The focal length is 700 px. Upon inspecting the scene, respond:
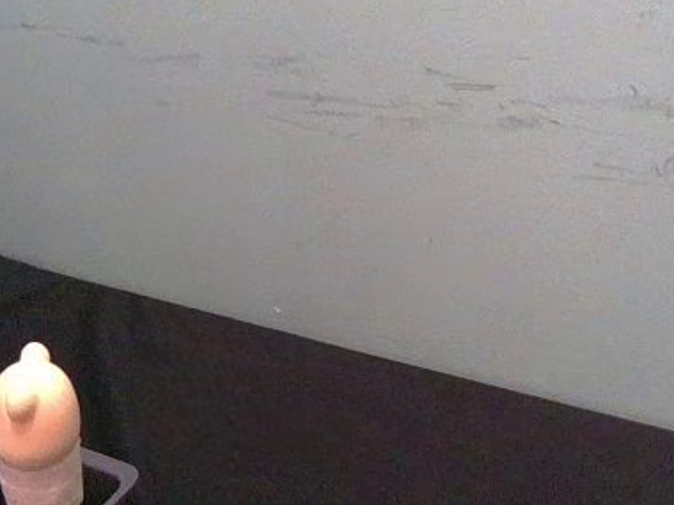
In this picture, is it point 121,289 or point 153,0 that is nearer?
point 153,0

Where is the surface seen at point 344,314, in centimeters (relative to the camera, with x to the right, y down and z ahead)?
(0.6, 4.2, 46.6)

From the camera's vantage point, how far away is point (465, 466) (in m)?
0.373

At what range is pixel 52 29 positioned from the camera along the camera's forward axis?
46.8cm

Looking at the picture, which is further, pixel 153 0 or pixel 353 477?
pixel 153 0

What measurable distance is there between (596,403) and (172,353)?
0.881ft

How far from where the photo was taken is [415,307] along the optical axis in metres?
0.445

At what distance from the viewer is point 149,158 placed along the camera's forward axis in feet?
1.568

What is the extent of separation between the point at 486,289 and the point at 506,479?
11.4cm

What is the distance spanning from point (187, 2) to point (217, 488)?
0.919 ft

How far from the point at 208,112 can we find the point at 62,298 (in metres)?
0.171

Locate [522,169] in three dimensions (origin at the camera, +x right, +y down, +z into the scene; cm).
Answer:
(10.3, -4.6, 38.8)

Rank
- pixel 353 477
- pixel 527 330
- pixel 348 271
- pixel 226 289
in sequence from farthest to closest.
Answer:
pixel 226 289 > pixel 348 271 > pixel 527 330 > pixel 353 477

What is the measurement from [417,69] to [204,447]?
0.782 feet

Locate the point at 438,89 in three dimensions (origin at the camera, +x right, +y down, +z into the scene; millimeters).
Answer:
(56, -89, 390)

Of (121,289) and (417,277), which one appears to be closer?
(417,277)

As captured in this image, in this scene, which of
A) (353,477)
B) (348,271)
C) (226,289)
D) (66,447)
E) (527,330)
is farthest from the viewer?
(226,289)

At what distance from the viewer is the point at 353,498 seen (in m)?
0.353

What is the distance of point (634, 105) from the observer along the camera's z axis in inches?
13.99

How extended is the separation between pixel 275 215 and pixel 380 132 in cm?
9.2

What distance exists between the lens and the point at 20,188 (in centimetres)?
53.2

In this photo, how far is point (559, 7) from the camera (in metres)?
0.352

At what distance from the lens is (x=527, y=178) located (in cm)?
38.9
